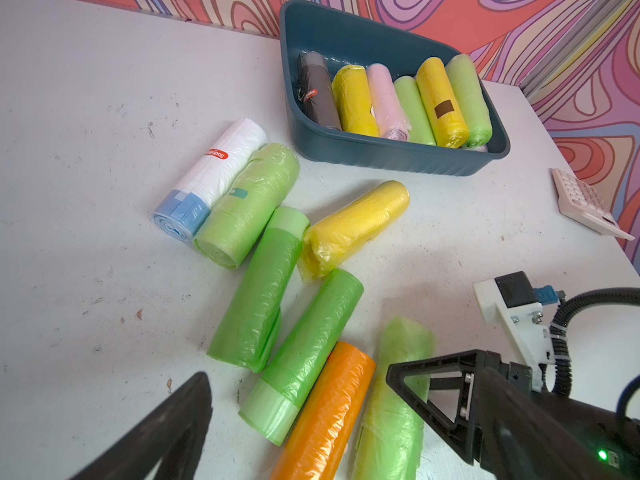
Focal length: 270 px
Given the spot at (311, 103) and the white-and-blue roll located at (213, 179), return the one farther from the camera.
spot at (311, 103)
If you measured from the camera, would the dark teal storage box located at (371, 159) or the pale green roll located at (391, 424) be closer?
pale green roll
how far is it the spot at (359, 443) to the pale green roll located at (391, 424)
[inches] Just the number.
1.4
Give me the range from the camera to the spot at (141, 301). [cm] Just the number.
25.6
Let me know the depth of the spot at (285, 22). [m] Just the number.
0.384
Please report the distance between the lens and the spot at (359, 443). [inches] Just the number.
9.3
